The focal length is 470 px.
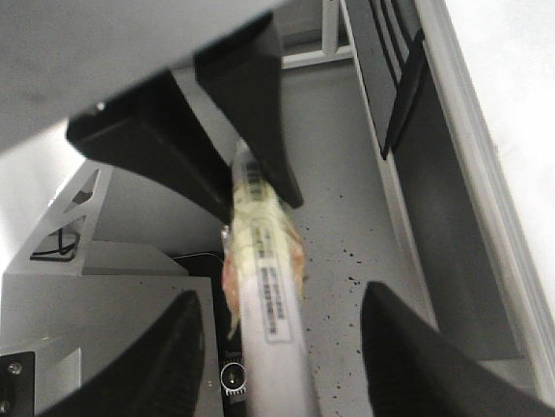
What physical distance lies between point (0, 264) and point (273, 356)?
466 mm

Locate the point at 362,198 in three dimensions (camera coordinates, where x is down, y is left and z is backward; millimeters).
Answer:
(-25, -210, -1163)

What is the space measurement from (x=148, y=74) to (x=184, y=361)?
57 millimetres

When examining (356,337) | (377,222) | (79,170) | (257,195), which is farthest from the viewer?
(377,222)

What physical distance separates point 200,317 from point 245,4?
0.247ft

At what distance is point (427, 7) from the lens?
12.79 inches

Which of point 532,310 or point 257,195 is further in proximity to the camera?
point 532,310

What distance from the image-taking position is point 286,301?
0.375 feet

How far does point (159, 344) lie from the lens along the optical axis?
0.088m

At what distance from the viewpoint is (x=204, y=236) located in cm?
119.0

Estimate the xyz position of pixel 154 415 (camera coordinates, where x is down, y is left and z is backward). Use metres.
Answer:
(0.033, 0.019, -0.076)

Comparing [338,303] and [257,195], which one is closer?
[257,195]

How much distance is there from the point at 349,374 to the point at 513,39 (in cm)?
89.6

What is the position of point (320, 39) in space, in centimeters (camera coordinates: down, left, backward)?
(-43.7, -11.2, -120.7)

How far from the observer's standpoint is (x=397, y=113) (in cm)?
59.3

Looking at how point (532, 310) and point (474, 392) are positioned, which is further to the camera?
point (532, 310)

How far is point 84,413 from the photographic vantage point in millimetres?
68

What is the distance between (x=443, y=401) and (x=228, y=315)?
93.3 centimetres

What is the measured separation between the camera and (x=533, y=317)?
0.252 m

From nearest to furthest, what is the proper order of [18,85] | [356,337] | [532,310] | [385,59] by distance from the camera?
[18,85], [532,310], [385,59], [356,337]

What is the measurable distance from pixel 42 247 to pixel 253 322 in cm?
46.0

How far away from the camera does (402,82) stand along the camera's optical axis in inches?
20.82

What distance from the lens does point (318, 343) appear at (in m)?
1.067
